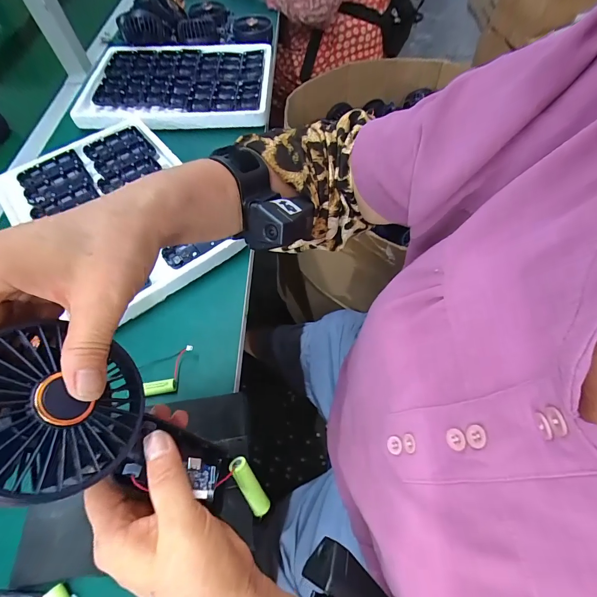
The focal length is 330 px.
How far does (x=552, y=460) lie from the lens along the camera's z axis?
0.502ft

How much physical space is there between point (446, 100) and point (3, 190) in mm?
593

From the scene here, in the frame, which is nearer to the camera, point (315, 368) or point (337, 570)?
point (337, 570)

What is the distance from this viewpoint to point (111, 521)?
0.596 ft

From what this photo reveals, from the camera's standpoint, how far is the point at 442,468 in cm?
20.0

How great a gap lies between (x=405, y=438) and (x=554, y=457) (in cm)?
9.2

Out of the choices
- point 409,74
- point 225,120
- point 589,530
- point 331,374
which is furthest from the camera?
point 409,74

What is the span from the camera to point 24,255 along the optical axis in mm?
153

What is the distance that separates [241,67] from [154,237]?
0.598 meters

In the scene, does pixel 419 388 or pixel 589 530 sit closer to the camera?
pixel 589 530

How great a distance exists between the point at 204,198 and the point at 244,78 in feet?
1.724

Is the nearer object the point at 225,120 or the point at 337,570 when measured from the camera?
the point at 337,570

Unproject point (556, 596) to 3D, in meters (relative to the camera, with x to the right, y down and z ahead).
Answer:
(0.109, 0.126, 0.138)

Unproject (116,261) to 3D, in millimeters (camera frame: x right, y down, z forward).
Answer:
(-96, -19, 172)

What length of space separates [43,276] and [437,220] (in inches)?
10.11

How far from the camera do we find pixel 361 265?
2.040 feet

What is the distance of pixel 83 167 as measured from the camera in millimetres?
512

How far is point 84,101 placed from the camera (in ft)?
1.901

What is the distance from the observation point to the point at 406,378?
0.782ft

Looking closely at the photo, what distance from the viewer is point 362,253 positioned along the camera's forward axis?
59.7 centimetres

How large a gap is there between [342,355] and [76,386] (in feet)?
1.627

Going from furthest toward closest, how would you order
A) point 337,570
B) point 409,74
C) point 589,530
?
point 409,74 → point 337,570 → point 589,530

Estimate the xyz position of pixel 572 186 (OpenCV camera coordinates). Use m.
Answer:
(0.142, -0.058, 0.170)
